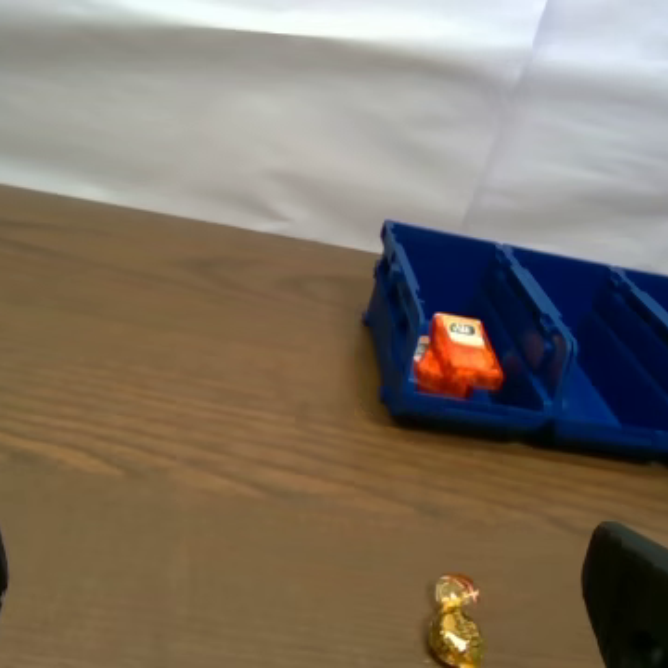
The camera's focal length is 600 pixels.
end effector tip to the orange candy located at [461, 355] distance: 33.2 centimeters
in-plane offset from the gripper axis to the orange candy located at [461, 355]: 10.2 centimeters right; 11.9 centimeters down
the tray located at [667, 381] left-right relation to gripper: right
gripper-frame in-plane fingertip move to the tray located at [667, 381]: 24.9 centimeters right; 14.0 centimeters down
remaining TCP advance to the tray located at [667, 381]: 30.3 centimeters
